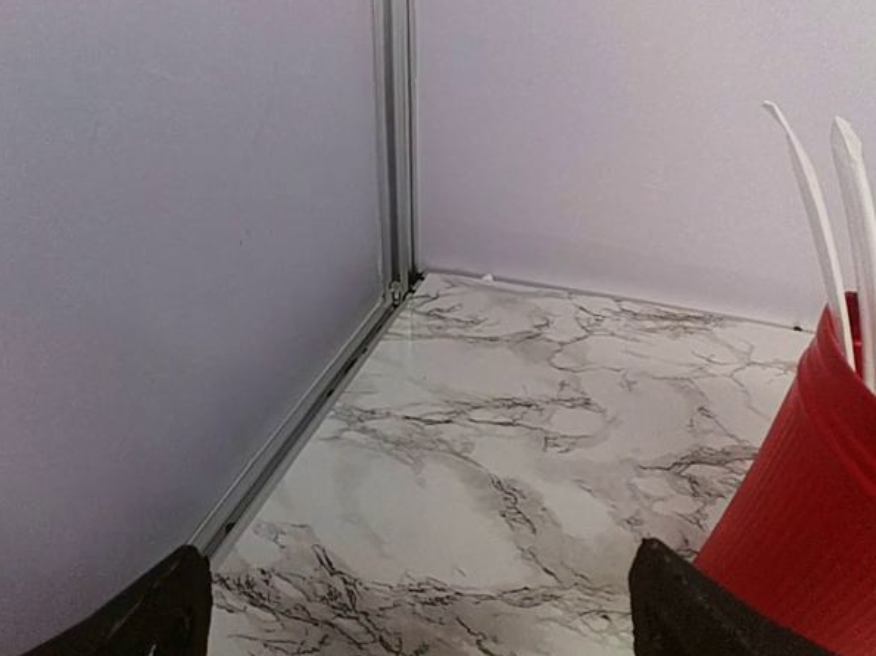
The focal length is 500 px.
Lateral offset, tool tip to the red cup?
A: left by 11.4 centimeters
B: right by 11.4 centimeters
B: right by 11.4 centimeters
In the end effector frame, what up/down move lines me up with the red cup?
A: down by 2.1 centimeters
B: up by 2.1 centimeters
A: down by 2.1 centimeters
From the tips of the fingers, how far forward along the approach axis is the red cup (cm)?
1.0 centimeters
